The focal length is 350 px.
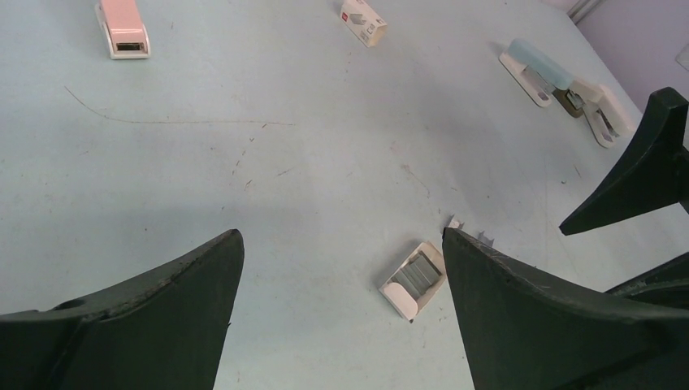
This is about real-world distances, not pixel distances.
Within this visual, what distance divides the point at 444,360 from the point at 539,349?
203mm

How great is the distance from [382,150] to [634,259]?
0.345 metres

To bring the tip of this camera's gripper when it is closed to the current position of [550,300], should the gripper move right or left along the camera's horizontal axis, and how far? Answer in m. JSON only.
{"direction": "right", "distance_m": 0.045}

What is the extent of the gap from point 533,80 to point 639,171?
323 mm

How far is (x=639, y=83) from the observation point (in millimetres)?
697

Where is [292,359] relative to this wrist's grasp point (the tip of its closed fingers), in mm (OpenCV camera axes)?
(-32, 84, 68)

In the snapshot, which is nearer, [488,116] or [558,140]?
[488,116]

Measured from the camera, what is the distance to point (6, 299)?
0.584ft

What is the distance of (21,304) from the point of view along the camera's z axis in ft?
0.588

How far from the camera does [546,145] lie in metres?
0.464

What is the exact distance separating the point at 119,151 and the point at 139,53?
89mm

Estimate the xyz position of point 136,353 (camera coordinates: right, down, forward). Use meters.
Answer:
(-0.045, 0.034, 0.074)

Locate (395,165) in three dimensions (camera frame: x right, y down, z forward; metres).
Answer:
(0.047, -0.030, 0.334)

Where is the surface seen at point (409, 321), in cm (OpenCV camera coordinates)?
(4.7, 9.4, 26.1)

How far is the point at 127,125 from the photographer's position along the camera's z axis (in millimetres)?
248

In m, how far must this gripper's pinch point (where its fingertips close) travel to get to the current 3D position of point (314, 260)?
0.111

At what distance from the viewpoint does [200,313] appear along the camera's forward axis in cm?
10.5

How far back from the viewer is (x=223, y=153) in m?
0.267

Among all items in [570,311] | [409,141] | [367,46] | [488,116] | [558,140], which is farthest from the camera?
[558,140]

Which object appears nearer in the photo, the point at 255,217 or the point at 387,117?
the point at 255,217

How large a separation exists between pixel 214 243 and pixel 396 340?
0.174 metres

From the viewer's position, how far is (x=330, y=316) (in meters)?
0.240

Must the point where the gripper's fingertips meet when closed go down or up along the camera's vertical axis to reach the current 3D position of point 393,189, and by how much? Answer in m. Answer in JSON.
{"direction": "up", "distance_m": 0.024}

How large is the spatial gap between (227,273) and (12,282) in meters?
0.144

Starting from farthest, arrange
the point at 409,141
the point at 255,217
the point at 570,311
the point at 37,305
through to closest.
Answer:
the point at 409,141, the point at 255,217, the point at 37,305, the point at 570,311

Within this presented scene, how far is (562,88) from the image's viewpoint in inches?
18.97

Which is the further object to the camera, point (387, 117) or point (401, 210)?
point (387, 117)
